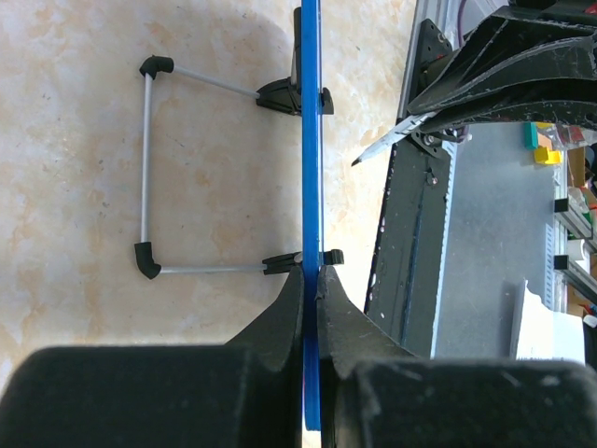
From where this photo was taken, how far away is the spot at pixel (220,142)?
Answer: 32.8 centimeters.
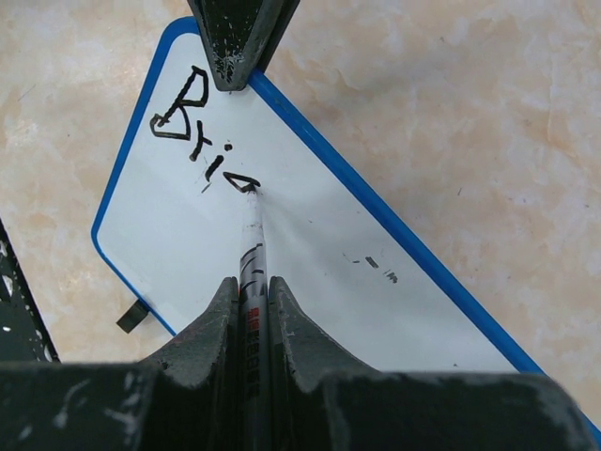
From where this photo was taken, how far away is the spot at pixel (593,146)?
Answer: 36.3 centimeters.
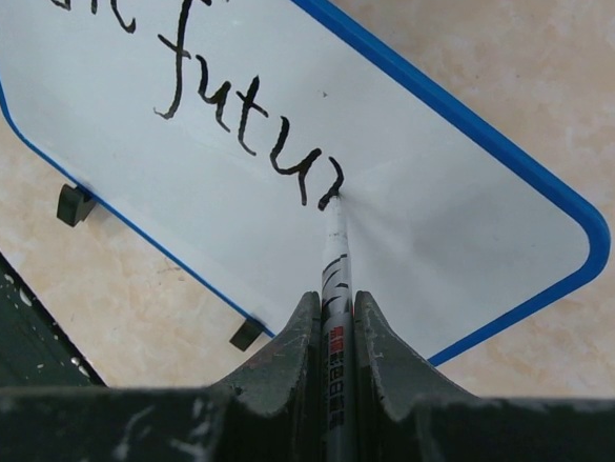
From where this photo was taken, how far away is the spot at pixel (552,46)?
Answer: 30.4 centimeters.
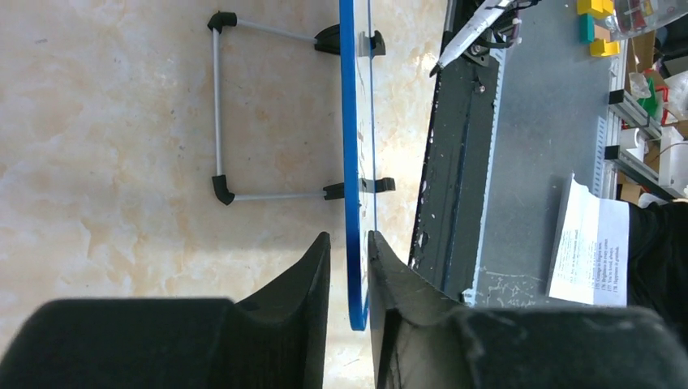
From where this photo was taken, how far away is the spot at pixel (385,48)?
Answer: 39.5 centimeters.
